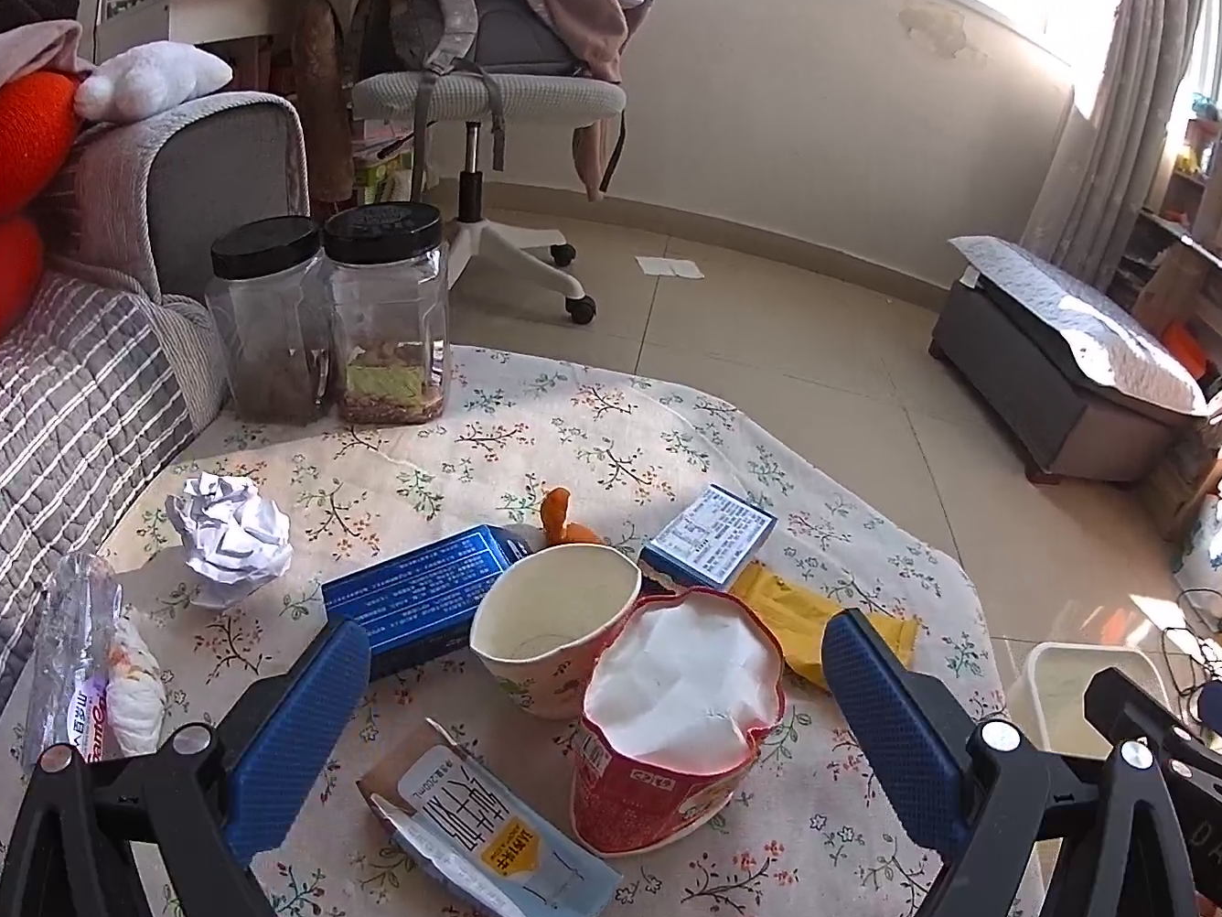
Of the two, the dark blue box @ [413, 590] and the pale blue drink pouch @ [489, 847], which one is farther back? The dark blue box.
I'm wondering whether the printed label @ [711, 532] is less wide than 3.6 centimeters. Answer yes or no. No.
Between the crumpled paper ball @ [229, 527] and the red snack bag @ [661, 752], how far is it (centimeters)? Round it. 27 centimeters.
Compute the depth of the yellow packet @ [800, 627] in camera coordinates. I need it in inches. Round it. 13 inches.
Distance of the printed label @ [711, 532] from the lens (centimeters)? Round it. 37 centimeters.
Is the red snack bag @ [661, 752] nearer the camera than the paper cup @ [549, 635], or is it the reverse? The red snack bag.
